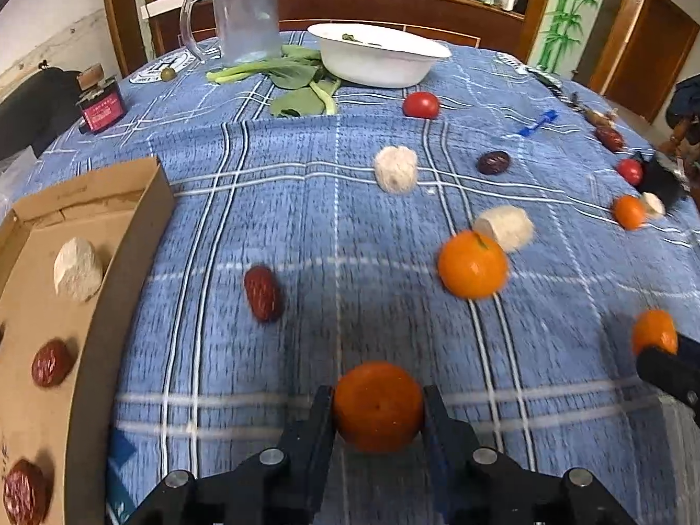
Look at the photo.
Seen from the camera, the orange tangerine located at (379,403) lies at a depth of 3.9 inches.
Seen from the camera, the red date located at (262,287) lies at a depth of 5.5 inches.
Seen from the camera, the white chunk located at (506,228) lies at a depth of 6.5 inches.
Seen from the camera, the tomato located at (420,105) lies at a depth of 9.2 inches.
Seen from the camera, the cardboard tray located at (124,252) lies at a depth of 4.8 inches.
